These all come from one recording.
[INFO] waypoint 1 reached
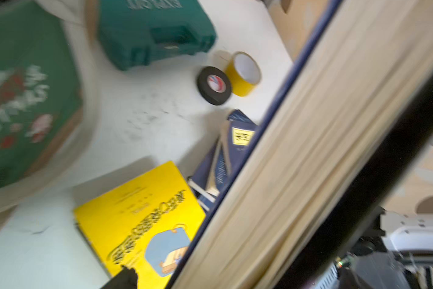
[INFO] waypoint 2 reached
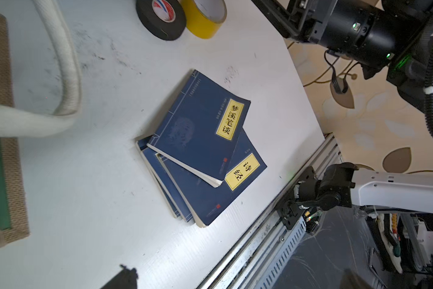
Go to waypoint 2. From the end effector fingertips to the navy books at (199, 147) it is 262 mm.
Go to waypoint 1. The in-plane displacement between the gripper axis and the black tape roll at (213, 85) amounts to 55 mm left and 28 mm up.
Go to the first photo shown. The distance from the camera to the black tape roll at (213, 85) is 470 mm.
